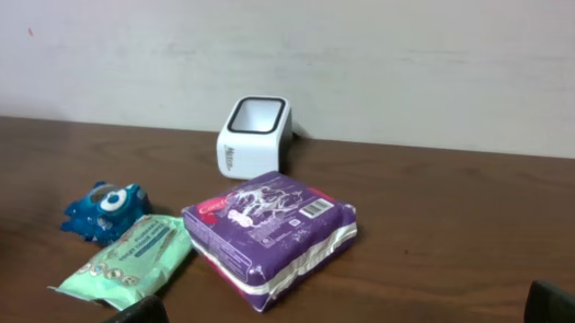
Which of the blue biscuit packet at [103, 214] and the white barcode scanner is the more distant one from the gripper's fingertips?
the white barcode scanner

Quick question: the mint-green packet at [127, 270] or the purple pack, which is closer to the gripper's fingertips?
the purple pack

